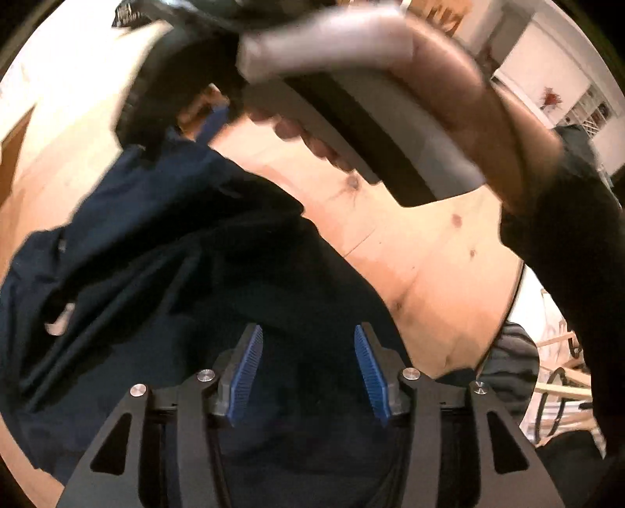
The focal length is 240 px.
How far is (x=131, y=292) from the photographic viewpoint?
0.142 m

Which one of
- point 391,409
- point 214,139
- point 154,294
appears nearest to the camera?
point 391,409

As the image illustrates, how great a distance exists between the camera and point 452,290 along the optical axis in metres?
0.202

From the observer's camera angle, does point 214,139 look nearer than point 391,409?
No

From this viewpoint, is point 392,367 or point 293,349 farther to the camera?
point 293,349

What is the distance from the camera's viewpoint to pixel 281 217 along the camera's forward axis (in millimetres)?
185

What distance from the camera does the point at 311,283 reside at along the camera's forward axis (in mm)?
179

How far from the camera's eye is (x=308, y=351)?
16.3 centimetres

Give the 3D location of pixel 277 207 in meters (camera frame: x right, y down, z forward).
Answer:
(-0.026, -0.046, 0.190)

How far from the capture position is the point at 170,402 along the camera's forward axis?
6.2 cm

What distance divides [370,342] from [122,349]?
180 millimetres

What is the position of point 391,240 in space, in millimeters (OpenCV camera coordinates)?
(74, -21, 206)

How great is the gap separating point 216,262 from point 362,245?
0.119m

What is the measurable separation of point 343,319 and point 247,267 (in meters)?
0.081

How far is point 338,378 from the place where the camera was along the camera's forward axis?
16.1 centimetres

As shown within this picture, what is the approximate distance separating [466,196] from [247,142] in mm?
272

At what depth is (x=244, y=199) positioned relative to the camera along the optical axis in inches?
7.09

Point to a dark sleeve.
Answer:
[566,253]
